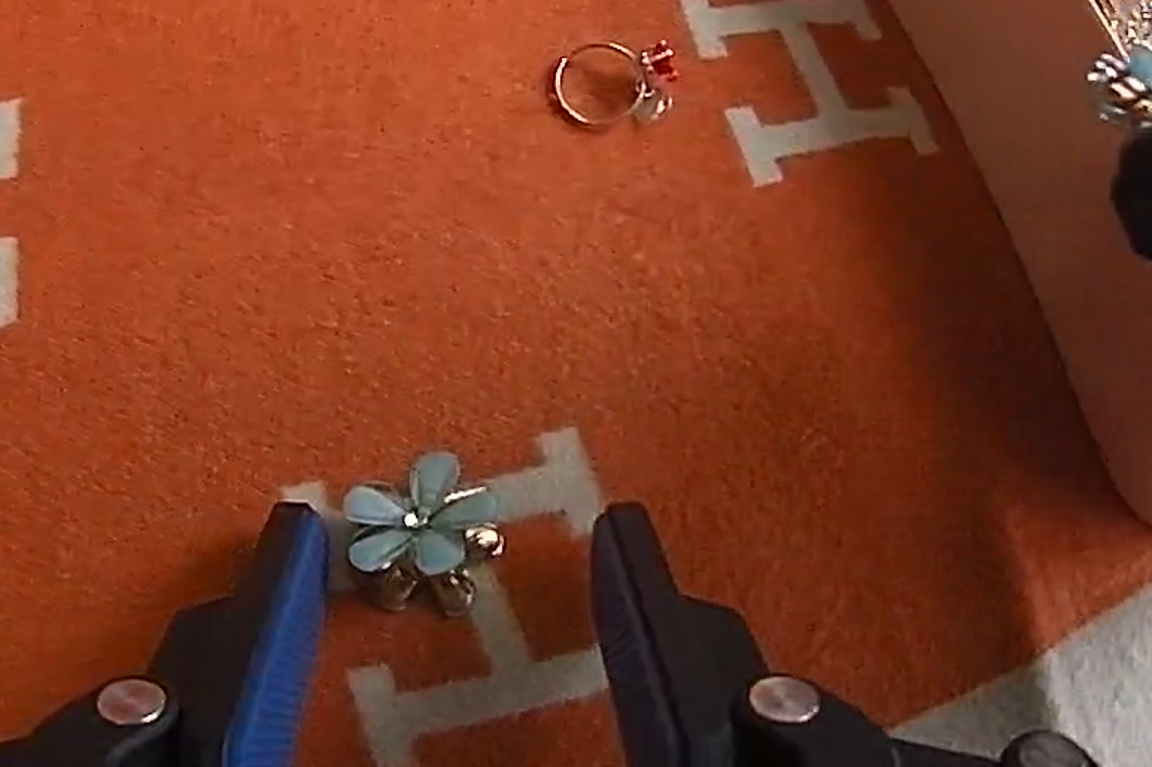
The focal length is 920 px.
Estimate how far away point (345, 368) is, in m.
0.139
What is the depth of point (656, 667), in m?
0.085
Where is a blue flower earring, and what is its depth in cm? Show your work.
Location: (415, 541)
Opposite edges: (349, 542), (497, 529)
Size in the image = sqrt((497 - 349)^2 + (542 - 529)^2) = 149 px
True size ≈ 2.0 cm
Depth = focal length * true size / size in the image = 920 * 2.0 / 149 = 12.3 cm
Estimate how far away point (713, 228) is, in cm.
15.4
